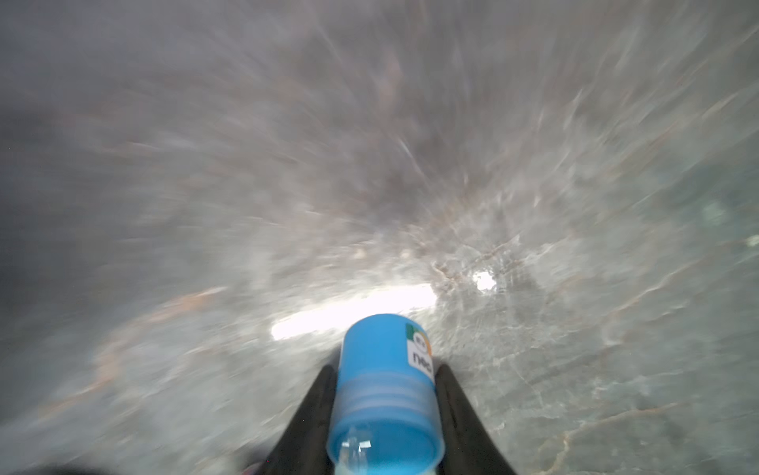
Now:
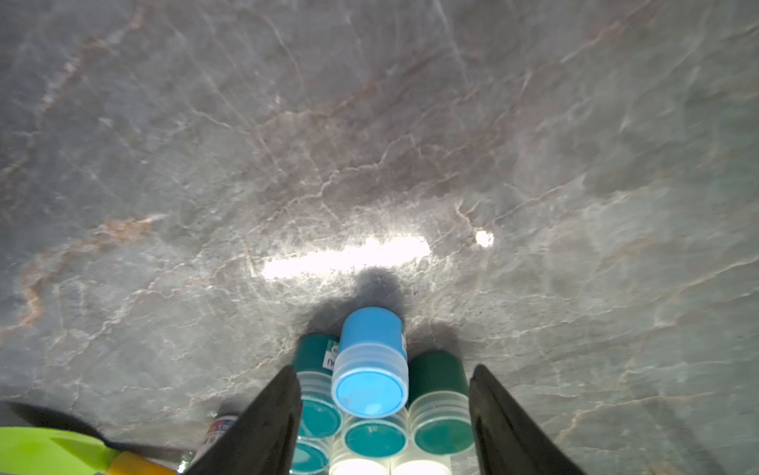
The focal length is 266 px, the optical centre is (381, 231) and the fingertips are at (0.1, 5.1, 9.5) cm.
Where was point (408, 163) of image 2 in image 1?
[395, 238]
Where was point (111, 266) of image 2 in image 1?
[173, 331]
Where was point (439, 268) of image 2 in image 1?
[427, 311]
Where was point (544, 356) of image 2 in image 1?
[523, 379]
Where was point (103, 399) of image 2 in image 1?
[149, 454]
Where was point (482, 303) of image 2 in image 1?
[464, 337]
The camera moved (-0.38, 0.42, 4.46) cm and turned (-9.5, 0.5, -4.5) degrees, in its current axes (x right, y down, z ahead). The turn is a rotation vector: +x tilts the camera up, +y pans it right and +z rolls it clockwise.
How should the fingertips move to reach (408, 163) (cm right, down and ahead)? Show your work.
Same point in image 1: (395, 238)
Lens distortion: small, but non-square pixels can throw off triangulation
Depth by eye ≈ 10.5 cm
Right of the camera ≈ 1.1 cm
Down from the camera ≈ -2.5 cm
Offset = (right, down, depth) − fingertips = (1.1, -2.5, 10.5) − (0.1, 5.1, 9.5) = (1.0, -7.6, 1.0) cm
Between the fingers? no
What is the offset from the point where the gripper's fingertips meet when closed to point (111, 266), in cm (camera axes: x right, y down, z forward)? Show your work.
Same point in image 1: (173, 331)
Lens distortion: small
Without the rotation = (173, 331) rotated by (9.5, -0.5, 4.5) degrees = (173, 268)
Disparity in x = 173 − 111 = 62 px
Pixels from centre = 173 − 381 = -208 px
Depth = (focal length × move right − pixels from centre × move ahead) ÷ disparity = (266 × (-0.38) − (-208) × 4.46) ÷ 62 = (-101.08 − (-927.68)) ÷ 62 = 826.6 ÷ 62 = 13.3 cm
Right of the camera = (x − centre x) × depth ÷ focal length = (111 − 381) × 13.3 ÷ 266 = -13.5 cm
Down from the camera = (y − centre y) × depth ÷ focal length = (266 − 231) × 13.3 ÷ 266 = 1.8 cm
Offset = (right, down, depth) − fingertips = (-13.5, 1.8, 13.3) − (0.1, 5.1, 9.5) = (-13.6, -3.3, 3.8) cm
Between the fingers? no
